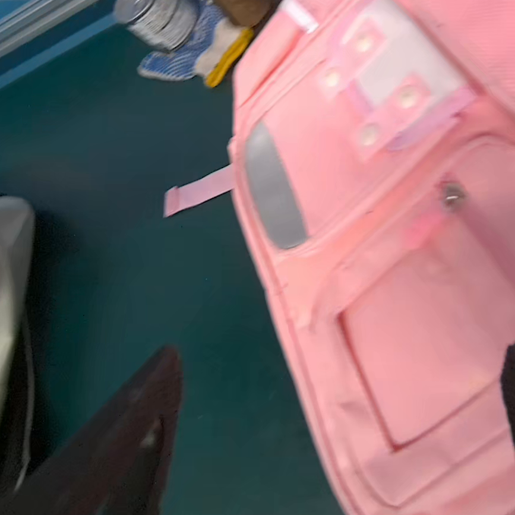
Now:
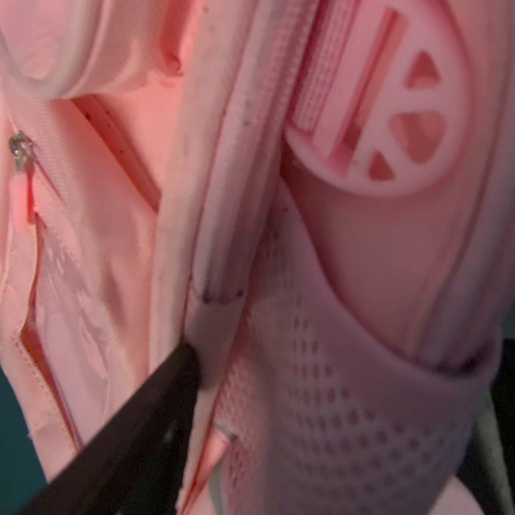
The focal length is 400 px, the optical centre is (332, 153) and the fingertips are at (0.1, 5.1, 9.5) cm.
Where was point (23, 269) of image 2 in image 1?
[375, 265]
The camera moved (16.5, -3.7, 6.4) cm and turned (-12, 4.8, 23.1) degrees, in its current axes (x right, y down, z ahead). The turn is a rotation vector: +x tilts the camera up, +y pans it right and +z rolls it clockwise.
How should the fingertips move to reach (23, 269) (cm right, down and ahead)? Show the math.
Match in image 1: (375, 265)
Lens distortion: small
Corrected for the turn = (375, 265) rotated by (12, -4.8, -23.1) degrees = (364, 162)
Shift in x = 364 - 23 = 341 px
Pixels from centre = 364 - 332 = 32 px
Depth = (focal length × move right - pixels from centre × move ahead) / shift = (400 × 16.5 - 32 × 6.4) / 341 = (6600 - 204.8) / 341 = 6395.2 / 341 = 18.8 cm
Right of the camera ≈ -14.6 cm
Down from the camera ≈ 5.1 cm
From the fingertips = (right, down, depth) - fingertips = (-14.6, 5.1, 18.8) - (0.1, 5.1, 9.5) = (-14.7, 0.0, 9.3) cm
Between the fingers? no
